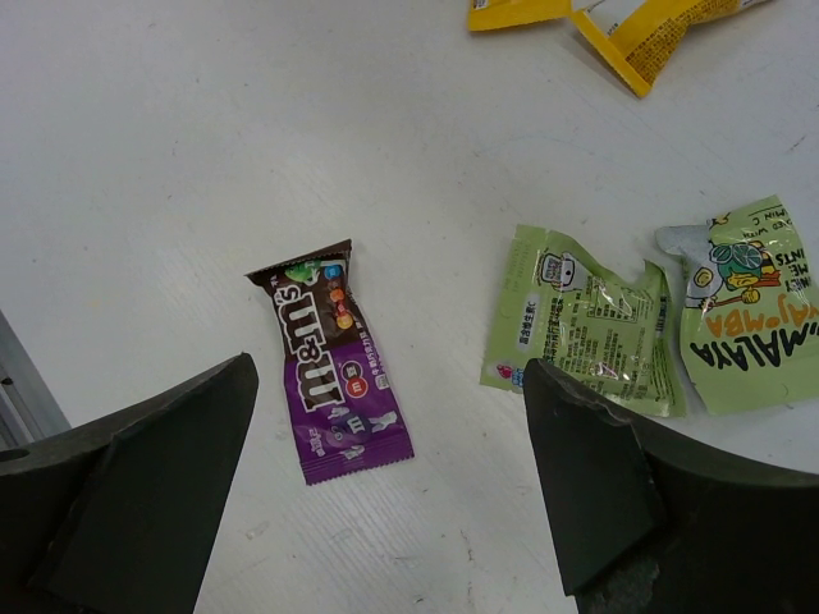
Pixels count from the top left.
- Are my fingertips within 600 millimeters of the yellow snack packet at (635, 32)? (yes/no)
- yes
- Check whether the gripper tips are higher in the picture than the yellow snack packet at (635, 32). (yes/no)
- no
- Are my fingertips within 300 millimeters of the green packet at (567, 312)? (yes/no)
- yes
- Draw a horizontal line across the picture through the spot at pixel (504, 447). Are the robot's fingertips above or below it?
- above
